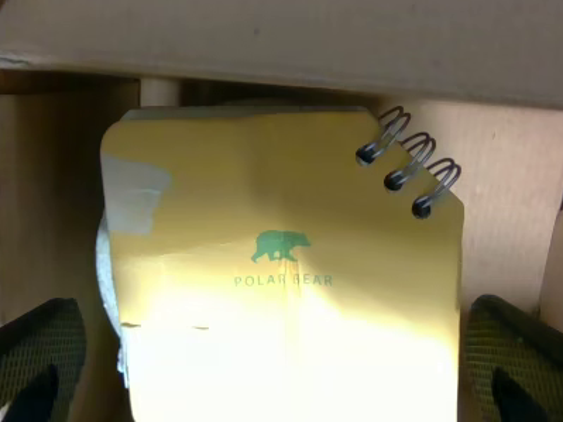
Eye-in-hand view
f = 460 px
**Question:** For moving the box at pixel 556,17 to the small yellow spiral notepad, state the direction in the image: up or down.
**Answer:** Down.

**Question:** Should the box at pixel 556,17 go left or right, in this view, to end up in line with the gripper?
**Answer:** Left.

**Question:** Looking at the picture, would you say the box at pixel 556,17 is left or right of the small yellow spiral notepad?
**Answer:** Right.

